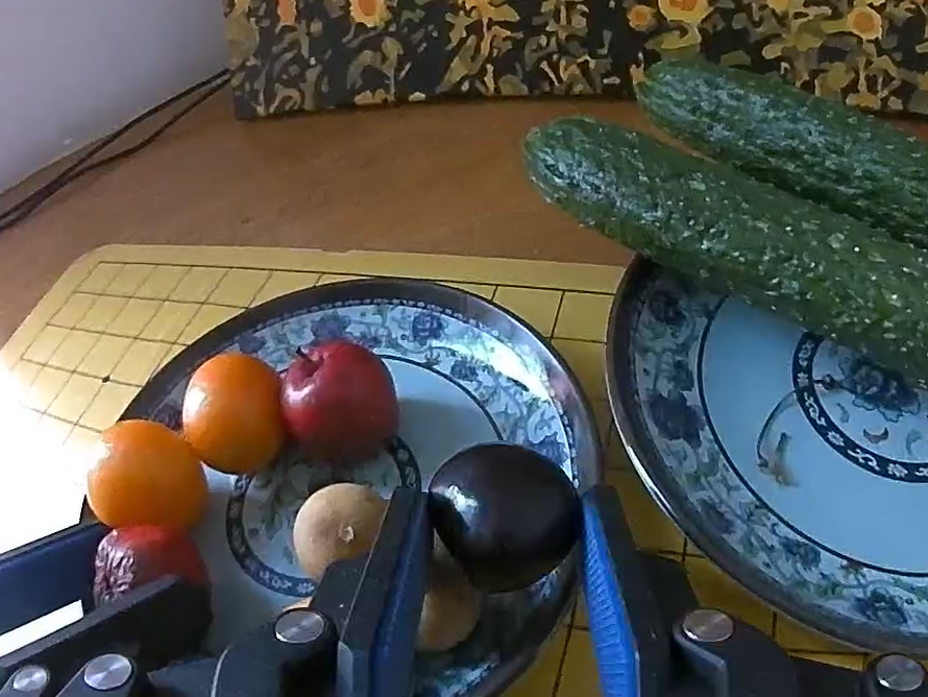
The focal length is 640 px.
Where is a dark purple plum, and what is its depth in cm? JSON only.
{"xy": [503, 517], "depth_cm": 11.1}
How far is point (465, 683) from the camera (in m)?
0.119
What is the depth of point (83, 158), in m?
0.388
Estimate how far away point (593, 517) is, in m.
0.108
